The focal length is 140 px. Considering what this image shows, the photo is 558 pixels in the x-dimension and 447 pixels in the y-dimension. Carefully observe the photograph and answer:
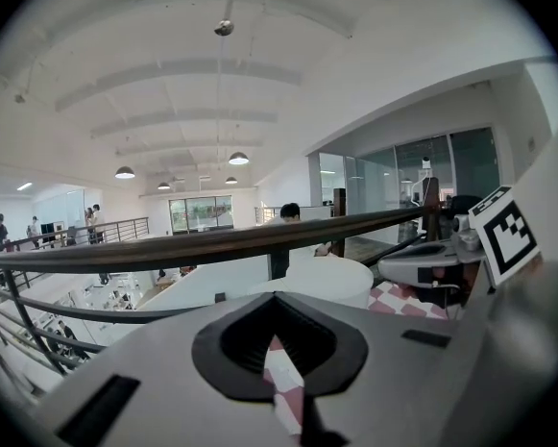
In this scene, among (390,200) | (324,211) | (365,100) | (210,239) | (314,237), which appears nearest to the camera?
(210,239)

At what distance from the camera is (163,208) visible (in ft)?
15.031

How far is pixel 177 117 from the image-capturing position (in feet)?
9.039

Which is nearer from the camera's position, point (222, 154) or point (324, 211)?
point (324, 211)

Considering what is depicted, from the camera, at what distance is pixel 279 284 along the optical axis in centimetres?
19.4

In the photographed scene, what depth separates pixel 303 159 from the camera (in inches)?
129.03

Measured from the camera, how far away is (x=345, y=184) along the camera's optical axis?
153.79 inches

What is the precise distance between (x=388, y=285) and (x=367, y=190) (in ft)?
13.574

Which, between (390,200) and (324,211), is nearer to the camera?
(324,211)

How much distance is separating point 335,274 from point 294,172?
3.841m

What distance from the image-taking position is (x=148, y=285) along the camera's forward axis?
5282 millimetres

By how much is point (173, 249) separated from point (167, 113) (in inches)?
174.35

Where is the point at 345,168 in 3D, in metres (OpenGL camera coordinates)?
(1.911, 1.555, -3.828)

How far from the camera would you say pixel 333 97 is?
175.6cm

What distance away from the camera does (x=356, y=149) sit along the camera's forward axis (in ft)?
10.259

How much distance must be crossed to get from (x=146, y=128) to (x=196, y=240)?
4.925 metres

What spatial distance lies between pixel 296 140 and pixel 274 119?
1388 millimetres

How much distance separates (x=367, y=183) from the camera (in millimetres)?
3793

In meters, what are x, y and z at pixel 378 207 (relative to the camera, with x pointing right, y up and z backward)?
(2.749, 0.432, -3.574)

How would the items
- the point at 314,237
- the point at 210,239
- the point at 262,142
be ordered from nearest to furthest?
the point at 210,239
the point at 314,237
the point at 262,142

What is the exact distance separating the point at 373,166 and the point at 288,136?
2452mm

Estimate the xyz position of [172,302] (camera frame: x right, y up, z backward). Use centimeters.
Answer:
(-144.9, -110.6, -157.2)
